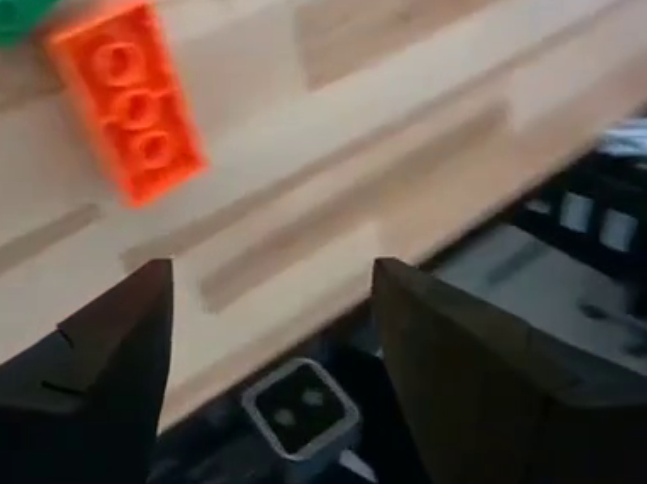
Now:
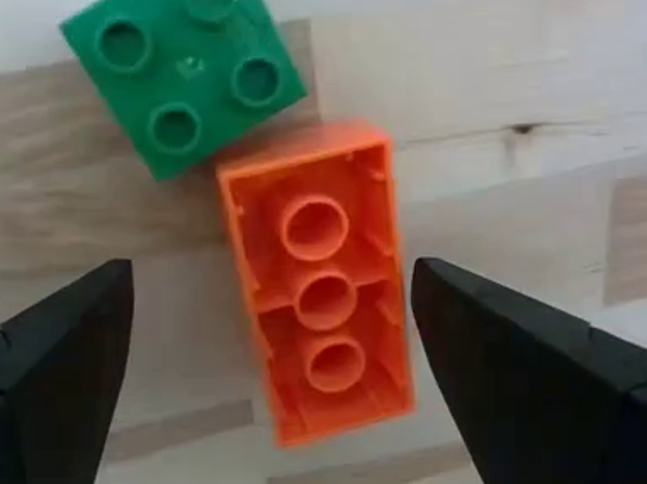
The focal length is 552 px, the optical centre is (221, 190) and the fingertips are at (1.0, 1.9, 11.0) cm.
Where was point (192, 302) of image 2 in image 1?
[43, 137]
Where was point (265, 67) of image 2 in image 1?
out of view
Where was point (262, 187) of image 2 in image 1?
[81, 42]
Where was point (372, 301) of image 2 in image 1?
[168, 105]
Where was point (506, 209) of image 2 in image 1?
[233, 38]
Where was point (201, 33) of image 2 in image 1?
out of view
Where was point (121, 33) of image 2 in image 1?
out of view
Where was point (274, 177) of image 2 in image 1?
[87, 34]
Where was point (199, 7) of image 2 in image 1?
out of view
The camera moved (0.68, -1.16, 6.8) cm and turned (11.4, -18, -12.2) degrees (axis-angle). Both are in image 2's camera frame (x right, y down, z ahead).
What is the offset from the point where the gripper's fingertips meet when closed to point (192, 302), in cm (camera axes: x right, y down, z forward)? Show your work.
Same point in image 1: (43, 137)
Lens distortion: small
With the camera's turn undone = (43, 137) rotated by (-11.4, 18, 12.2) degrees = (225, 231)
Shift in y = 231 − 302 = -71 px
Pixels from centre = 231 − 190 = 41 px
Depth = (focal length × move down − pixels from centre × move ahead) ÷ shift = (552 × (-1.16) − 41 × 6.8) ÷ (-71) = (-640.32 − 278.8) ÷ (-71) = -919.12 ÷ (-71) = 12.9 cm
Right of the camera = (x − centre x) × depth ÷ focal length = (192 − 221) × 12.9 ÷ 552 = -0.7 cm
Down from the camera = (y − centre y) × depth ÷ focal length = (302 − 190) × 12.9 ÷ 552 = 2.6 cm
From the fingertips = (right, down, depth) − fingertips = (-0.7, 2.6, 12.9) − (1.0, 1.9, 11.0) = (-1.7, 0.7, 1.9) cm
Is that point where the fingertips would close? no
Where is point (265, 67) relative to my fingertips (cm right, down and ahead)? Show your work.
Same point in image 1: out of view, so can't triangulate
Depth by eye ≈ 9.7 cm
Right of the camera = (x − centre x) × depth ÷ focal length = (265 − 221) × 9.7 ÷ 552 = 0.8 cm
Down from the camera = (y − centre y) × depth ÷ focal length = (67 − 190) × 9.7 ÷ 552 = -2.2 cm
From the fingertips = (right, down, depth) − fingertips = (0.8, -2.2, 9.7) − (1.0, 1.9, 11.0) = (-0.2, -4.1, -1.3) cm
Is that point where the fingertips would close? no
